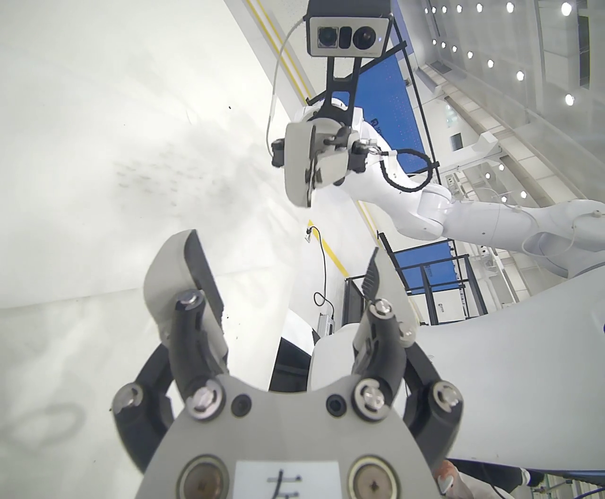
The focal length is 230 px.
Query: How far is the point at 449,265 from me, looking through this camera (centimeters)?
Result: 306.2
Query: I want to know how far the point at 168,309 is from the camera. In centimeters, please.
Result: 8.1
Query: How far does the point at 153,142 lie from the point of view of this shot (centimeters)?
Result: 23.9
Query: Between the point at 488,116 and the point at 237,62, which is at greater depth?
Result: point at 488,116
Query: the point at 443,72 further than 900 centimeters from cam
Result: No.
